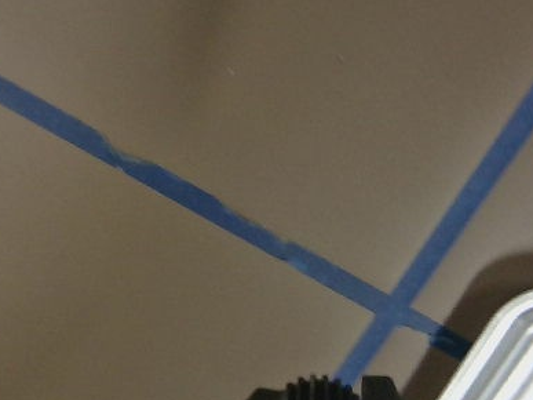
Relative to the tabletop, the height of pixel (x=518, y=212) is 0cm.
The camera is 24cm above the tabletop.
